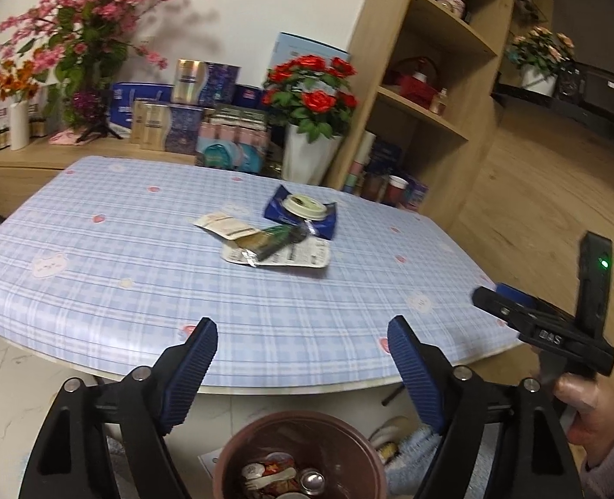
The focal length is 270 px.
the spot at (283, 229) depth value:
0.45 m
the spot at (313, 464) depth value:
0.43 m
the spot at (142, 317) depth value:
0.26 m
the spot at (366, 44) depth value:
0.69 m
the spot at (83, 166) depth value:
0.49 m
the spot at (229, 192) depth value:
0.59 m
